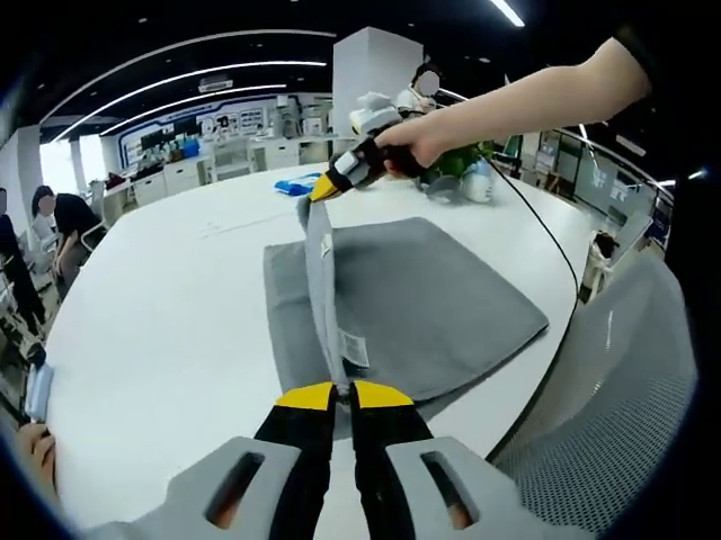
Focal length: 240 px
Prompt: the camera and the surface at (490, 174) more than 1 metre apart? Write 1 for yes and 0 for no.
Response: 0

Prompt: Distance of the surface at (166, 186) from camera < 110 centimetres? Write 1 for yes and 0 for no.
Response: 0

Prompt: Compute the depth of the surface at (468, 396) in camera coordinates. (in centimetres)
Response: 19.4

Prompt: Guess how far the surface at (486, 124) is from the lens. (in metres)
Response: 0.207

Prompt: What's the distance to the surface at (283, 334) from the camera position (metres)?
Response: 0.255

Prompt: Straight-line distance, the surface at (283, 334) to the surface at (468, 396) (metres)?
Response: 0.209

